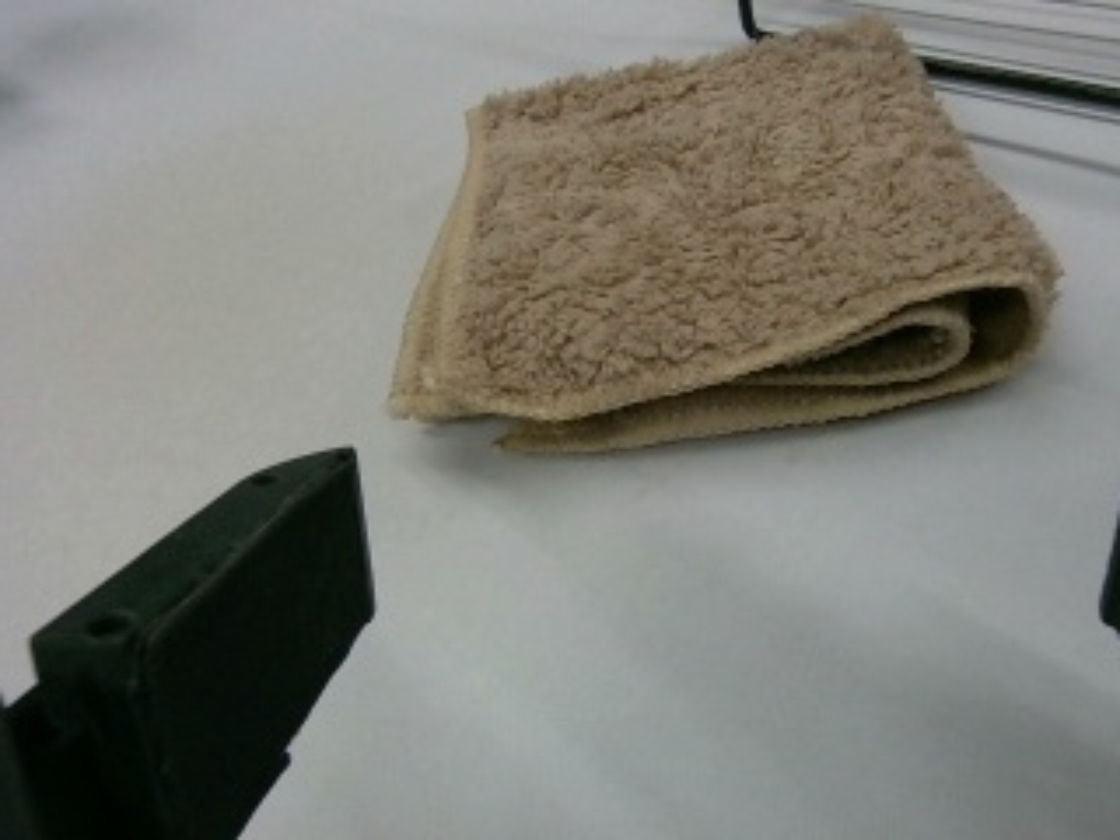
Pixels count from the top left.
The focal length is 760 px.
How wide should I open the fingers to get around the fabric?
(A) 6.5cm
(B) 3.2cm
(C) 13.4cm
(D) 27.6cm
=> C
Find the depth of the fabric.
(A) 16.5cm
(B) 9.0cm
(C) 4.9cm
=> A
